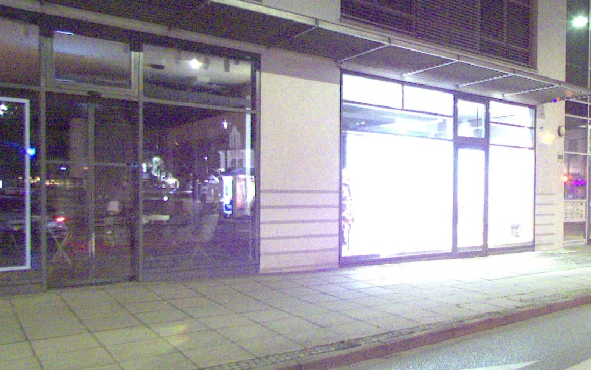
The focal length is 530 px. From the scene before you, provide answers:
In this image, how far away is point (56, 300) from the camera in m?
6.76

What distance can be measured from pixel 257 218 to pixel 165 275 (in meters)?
1.65

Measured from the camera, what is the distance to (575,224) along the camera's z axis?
15838 millimetres

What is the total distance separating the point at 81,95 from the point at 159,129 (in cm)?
760

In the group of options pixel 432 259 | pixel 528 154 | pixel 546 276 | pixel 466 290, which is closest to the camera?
pixel 466 290

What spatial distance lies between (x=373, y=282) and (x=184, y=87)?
6.37m

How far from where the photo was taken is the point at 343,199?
978cm

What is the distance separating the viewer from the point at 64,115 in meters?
13.9

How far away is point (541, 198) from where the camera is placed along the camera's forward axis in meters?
12.9

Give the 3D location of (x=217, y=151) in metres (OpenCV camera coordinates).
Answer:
(-1.74, -0.73, 12.58)

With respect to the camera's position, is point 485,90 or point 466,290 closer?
point 466,290

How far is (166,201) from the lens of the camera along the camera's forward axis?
15.3m

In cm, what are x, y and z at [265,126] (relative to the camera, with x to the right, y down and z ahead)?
(-47, -91, 891)

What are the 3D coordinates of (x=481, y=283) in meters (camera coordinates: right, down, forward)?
(2.94, 1.50, 8.11)

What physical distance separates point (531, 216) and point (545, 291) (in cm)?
581

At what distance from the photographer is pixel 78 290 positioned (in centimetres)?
725

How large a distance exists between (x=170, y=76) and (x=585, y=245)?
1116cm

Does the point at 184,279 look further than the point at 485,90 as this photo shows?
No

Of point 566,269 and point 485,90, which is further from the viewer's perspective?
point 485,90

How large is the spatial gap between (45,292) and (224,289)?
2.19 metres

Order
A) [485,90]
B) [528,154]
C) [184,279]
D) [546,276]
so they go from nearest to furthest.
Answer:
1. [184,279]
2. [546,276]
3. [485,90]
4. [528,154]

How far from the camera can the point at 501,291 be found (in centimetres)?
739

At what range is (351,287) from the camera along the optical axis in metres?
7.73
